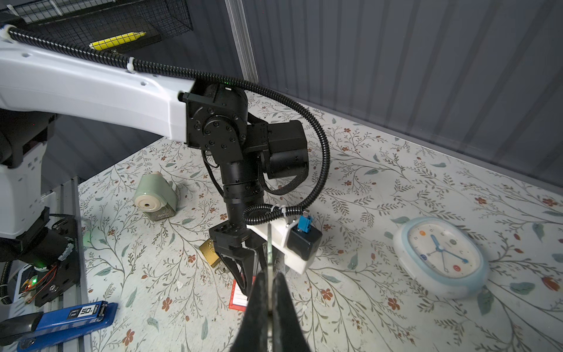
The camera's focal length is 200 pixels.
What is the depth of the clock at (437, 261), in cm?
29.9
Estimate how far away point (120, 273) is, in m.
0.387
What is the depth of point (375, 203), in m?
0.387
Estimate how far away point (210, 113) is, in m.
0.201
